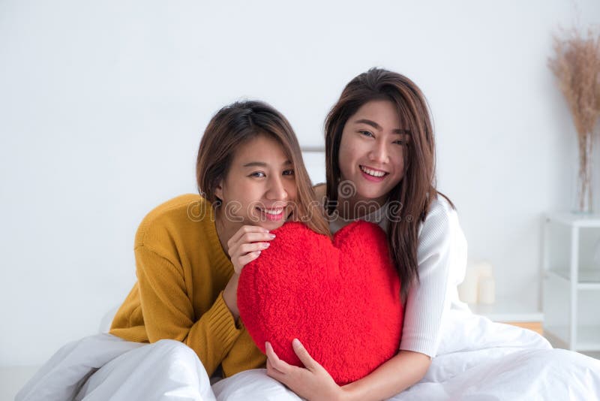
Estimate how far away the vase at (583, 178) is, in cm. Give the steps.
Endpoints: (585, 135), (582, 214)
True span ≈ 38.6 cm
Apparent span = √((585 - 582)² + (214 - 135)²) = 79 px
Focal length ≈ 560 px
Depth = focal length × true span / apparent span = 560 × 38.6 / 79 = 273.6 cm
